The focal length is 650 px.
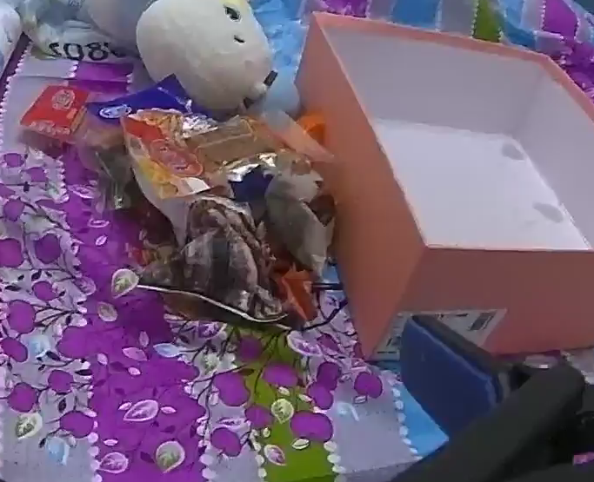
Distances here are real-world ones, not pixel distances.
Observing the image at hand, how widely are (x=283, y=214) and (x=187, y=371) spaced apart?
0.455ft

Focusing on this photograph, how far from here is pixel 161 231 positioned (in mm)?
512

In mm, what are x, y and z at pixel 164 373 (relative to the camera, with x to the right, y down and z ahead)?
(-86, 89, 422)

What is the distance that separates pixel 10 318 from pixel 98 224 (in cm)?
11.1

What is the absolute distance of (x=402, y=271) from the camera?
16.92 inches

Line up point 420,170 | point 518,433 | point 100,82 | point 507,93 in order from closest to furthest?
point 518,433 < point 100,82 < point 420,170 < point 507,93

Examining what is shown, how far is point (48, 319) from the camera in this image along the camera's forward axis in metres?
0.43

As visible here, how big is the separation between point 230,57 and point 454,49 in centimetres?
27.3

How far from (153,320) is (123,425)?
8.5 cm

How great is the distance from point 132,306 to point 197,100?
241 millimetres

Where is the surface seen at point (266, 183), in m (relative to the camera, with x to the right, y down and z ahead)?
(-0.023, -0.044, 0.495)

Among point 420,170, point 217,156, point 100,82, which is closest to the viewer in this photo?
point 217,156

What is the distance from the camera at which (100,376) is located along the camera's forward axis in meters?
0.41

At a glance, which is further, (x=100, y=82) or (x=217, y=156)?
(x=100, y=82)

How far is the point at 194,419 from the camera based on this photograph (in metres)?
0.39

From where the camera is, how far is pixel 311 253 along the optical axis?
48.2cm

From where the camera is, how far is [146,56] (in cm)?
59.6

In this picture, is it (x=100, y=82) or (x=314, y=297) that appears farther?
(x=100, y=82)

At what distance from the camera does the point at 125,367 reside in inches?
16.59

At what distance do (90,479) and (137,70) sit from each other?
0.46 metres

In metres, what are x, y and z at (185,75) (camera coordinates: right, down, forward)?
(-0.102, -0.153, 0.581)

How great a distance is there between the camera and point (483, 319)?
468mm

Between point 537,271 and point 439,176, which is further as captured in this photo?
point 439,176
